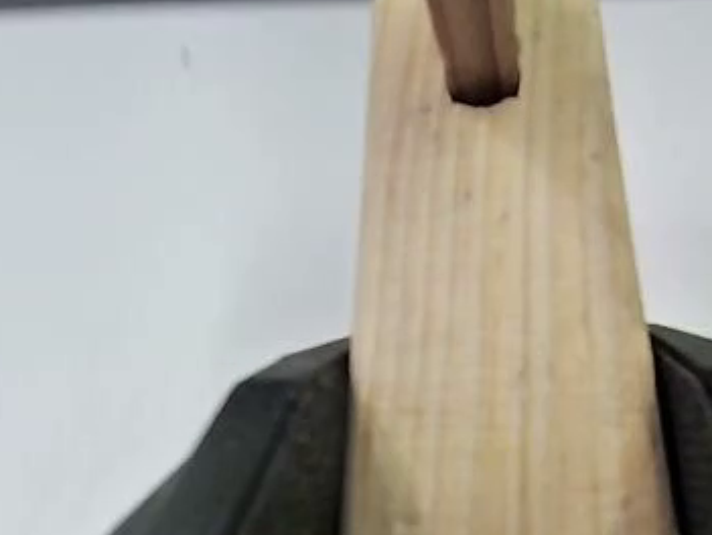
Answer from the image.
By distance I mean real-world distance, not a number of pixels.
- What is the distance between the spot at (410, 150) and the spot at (364, 359), measured point to point? A rough figure will do. Say it as you would aloud.
- three centimetres
- i need the depth for the spot at (410, 150)
A rough figure will do. Say it as you would aloud.
- ten centimetres
- If I'm looking through this camera, how far away is the spot at (364, 359)? A rough figure will do. Say it as you would aloud.
- eight centimetres
- Range to the spot at (459, 104)? A rough figure will do. Say it as you would aloud.
- ten centimetres
- Depth of the spot at (483, 144) from the viewer? A rough figure will do. Say it as you would aloud.
- nine centimetres
- The spot at (619, 365) — depth? A rough figure will do. Say it as you would aloud.
- seven centimetres
- Range to the spot at (571, 221)? A rough figure will do. Say it as you would aloud.
- nine centimetres
- what's the real distance the spot at (619, 365) to the spot at (483, 144)
A rough figure will do. Say it as you would aloud.
- four centimetres
